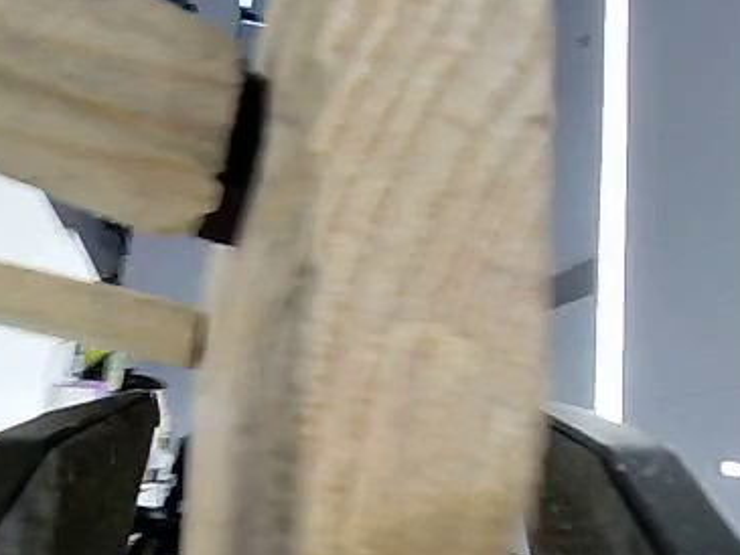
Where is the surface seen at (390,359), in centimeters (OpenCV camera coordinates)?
(0.2, 0.8, 6.1)

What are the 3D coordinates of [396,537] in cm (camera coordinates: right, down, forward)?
(0.3, 2.5, 5.7)

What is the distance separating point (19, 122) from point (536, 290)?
2.89 inches

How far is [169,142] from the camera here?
0.093 m

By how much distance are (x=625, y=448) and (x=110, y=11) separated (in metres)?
0.089

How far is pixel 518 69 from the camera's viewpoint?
0.236 ft

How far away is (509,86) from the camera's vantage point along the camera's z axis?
71 millimetres

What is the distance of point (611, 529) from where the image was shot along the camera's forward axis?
6.4cm

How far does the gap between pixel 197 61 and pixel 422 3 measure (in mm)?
39

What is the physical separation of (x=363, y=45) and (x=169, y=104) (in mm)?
37

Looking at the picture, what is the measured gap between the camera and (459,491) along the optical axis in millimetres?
59

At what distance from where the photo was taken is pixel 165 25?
0.310 ft

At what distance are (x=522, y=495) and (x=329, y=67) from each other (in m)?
0.048

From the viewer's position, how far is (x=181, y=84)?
94mm

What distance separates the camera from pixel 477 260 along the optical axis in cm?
6.5

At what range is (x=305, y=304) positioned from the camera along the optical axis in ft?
0.197

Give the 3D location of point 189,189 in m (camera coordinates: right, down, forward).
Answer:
(-0.028, -0.013, 0.096)

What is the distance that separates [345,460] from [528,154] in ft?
0.124
